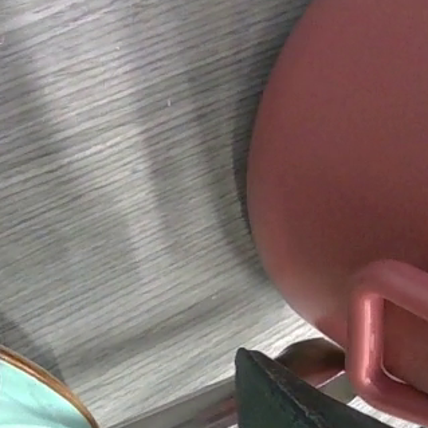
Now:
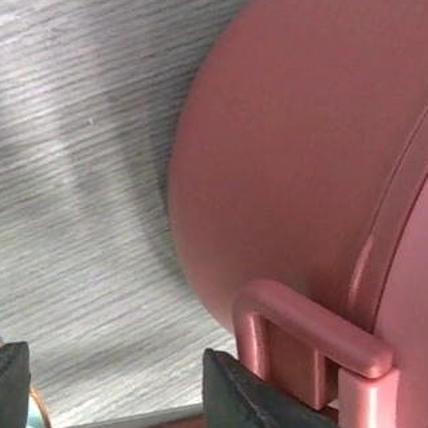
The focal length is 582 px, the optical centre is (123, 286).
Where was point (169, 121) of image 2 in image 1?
[247, 102]
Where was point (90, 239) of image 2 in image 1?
[164, 228]
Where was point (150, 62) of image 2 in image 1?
[231, 39]
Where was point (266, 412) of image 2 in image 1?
on the gripper
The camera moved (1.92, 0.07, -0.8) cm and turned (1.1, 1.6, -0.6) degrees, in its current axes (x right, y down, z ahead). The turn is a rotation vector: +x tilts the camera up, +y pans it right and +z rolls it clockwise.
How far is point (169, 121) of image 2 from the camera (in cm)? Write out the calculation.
In image 1: (247, 102)
Lens distortion: small
Corrected for the turn = (247, 102) rotated by (-1.1, -1.6, 0.6) degrees = (231, 116)
Disparity in x = 231 − 169 = 62 px
Pixels from centre = 231 − 123 = 108 px
Depth = (focal length × move right − pixels from centre × move ahead) / disparity = (582 × 1.92 − 108 × (-0.8)) / 62 = (1117.44 − (-86.4)) / 62 = 1203.84 / 62 = 19.4 cm
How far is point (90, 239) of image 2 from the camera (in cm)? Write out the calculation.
In image 1: (164, 228)
Lens distortion: small
Corrected for the turn = (164, 228) rotated by (-1.1, -1.6, 0.6) degrees = (148, 240)
Disparity in x = 148 − 90 = 58 px
Pixels from centre = 148 − 123 = 25 px
Depth = (focal length × move right − pixels from centre × move ahead) / disparity = (582 × 1.92 − 25 × (-0.8)) / 58 = (1117.44 − (-20)) / 58 = 1137.44 / 58 = 19.6 cm
